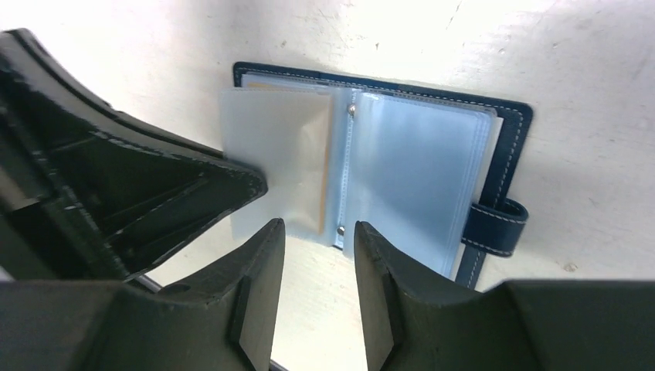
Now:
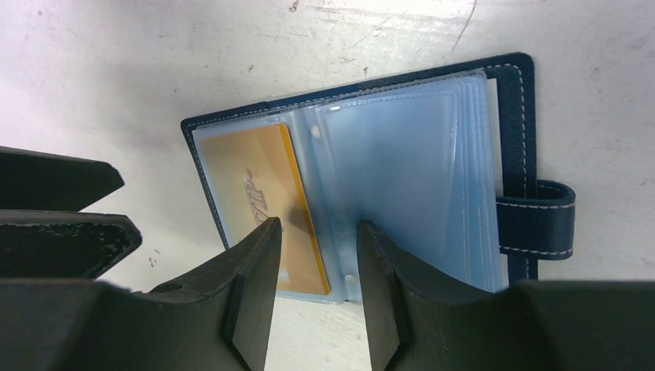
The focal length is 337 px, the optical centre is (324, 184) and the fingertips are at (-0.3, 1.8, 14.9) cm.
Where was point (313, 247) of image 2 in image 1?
[319, 196]
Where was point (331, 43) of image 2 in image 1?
[351, 23]
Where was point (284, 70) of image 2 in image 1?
[312, 46]
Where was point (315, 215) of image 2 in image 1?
[329, 172]
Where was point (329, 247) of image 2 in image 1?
[333, 202]
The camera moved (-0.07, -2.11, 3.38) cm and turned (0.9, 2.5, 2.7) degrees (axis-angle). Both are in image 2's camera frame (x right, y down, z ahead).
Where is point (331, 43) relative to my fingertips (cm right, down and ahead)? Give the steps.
Match in image 1: (351, 23)
Lens distortion: small
Without the rotation = (351, 23) rotated by (-0.9, -2.5, -2.7) degrees = (329, 29)
Shift in y = 29 - 43 = -14 px
Pixels from centre = 29 - 184 = -155 px
Depth = (focal length * move down - pixels from centre * move ahead) / shift = (337 * (-2.11) - (-155) * 3.38) / (-14) = (-711.07 - (-523.9)) / (-14) = -187.17 / (-14) = 13.4 cm
Right of the camera = (x - centre x) * depth / focal length = (331 - 324) * 13.4 / 337 = 0.3 cm
Down from the camera = (y - centre y) * depth / focal length = (43 - 184) * 13.4 / 337 = -5.6 cm
From the fingertips = (right, down, depth) - fingertips = (0.3, -5.6, 13.4) - (-0.3, 1.8, 14.9) = (0.6, -7.4, -1.5) cm
If I closed now, would that point be between the fingertips? no
